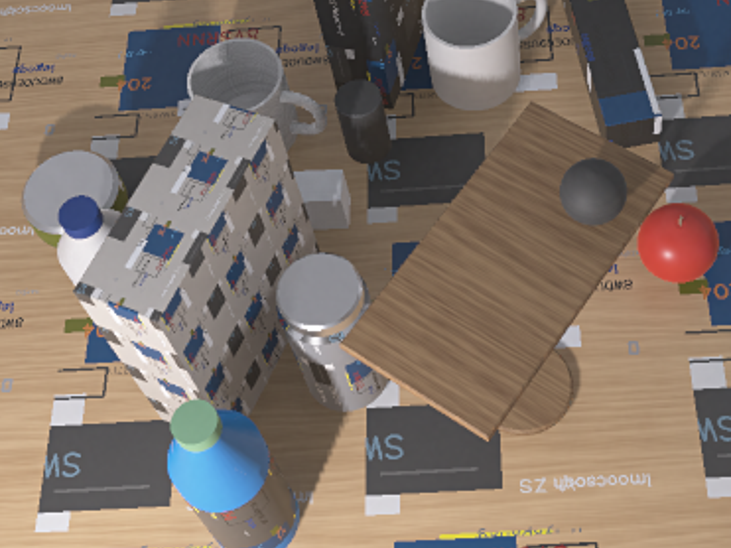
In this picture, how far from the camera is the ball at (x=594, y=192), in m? 0.800 metres
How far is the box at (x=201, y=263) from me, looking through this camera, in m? 0.868 metres
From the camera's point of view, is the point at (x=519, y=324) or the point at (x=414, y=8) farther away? The point at (x=414, y=8)
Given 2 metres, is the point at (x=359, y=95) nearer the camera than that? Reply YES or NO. YES
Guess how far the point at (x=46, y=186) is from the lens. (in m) 1.126 metres
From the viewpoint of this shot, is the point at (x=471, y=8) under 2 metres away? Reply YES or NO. YES
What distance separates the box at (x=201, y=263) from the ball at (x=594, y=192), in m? 0.262 metres
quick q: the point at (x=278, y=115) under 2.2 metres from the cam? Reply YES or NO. YES
